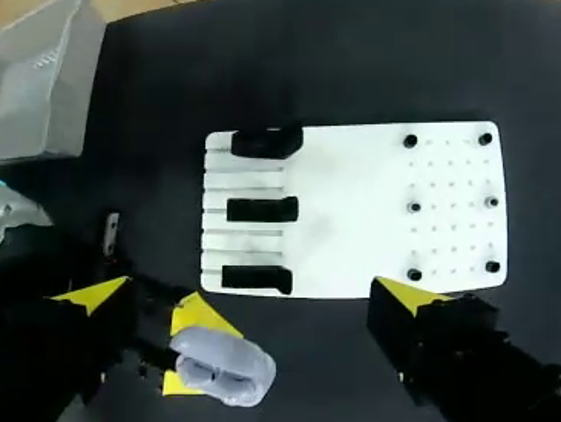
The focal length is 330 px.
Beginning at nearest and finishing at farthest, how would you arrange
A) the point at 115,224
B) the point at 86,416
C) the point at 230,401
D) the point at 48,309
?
the point at 48,309 → the point at 230,401 → the point at 115,224 → the point at 86,416

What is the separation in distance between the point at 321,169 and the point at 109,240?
190mm

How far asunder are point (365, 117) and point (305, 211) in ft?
0.351

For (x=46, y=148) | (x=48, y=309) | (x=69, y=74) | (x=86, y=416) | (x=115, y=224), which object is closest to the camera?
(x=48, y=309)

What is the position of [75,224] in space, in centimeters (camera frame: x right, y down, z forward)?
(-25.9, 2.5, 35.5)

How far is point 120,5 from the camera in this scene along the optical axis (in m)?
1.318

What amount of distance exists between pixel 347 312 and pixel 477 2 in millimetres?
377

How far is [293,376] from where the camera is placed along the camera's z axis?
29.1cm

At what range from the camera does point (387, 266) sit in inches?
10.91

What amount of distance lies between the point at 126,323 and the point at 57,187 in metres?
0.367

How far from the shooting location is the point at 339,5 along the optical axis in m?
0.308

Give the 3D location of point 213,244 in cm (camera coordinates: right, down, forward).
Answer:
(-6.4, 3.3, 30.8)

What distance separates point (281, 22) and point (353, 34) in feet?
0.274

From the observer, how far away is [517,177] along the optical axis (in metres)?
0.260

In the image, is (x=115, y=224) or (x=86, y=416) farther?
(x=86, y=416)

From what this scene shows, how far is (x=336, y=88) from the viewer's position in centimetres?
30.3

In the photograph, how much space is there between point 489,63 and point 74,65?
0.495 meters

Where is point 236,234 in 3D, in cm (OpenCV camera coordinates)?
(-4.1, 2.2, 30.5)

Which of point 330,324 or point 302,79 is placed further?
point 302,79

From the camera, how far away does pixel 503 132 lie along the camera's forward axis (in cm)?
26.5

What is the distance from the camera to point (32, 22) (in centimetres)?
33.6

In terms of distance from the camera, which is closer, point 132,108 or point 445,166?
point 445,166

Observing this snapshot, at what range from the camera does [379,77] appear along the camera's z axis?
295 millimetres
